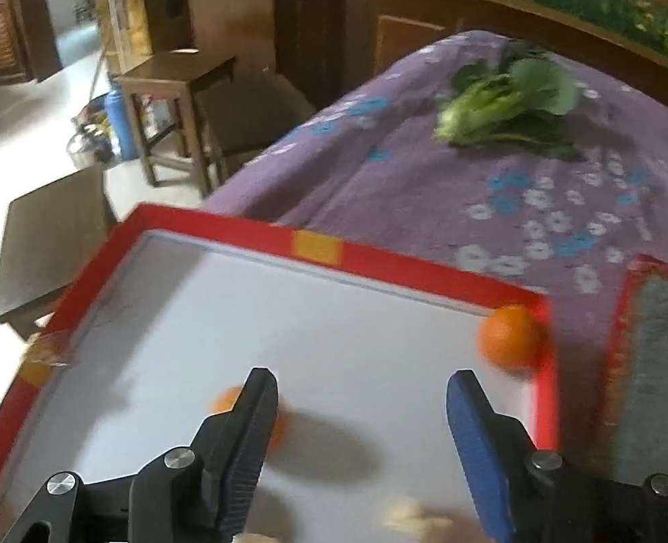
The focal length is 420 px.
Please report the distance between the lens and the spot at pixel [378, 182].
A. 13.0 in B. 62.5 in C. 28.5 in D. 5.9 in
A
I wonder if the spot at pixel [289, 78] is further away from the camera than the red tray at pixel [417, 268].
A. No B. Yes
B
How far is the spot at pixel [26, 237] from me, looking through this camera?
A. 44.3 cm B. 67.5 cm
B
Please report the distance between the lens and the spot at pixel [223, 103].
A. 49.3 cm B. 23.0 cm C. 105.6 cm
C
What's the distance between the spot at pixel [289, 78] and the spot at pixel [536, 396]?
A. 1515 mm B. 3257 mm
A
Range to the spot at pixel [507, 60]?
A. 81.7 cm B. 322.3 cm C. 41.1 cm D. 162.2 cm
C
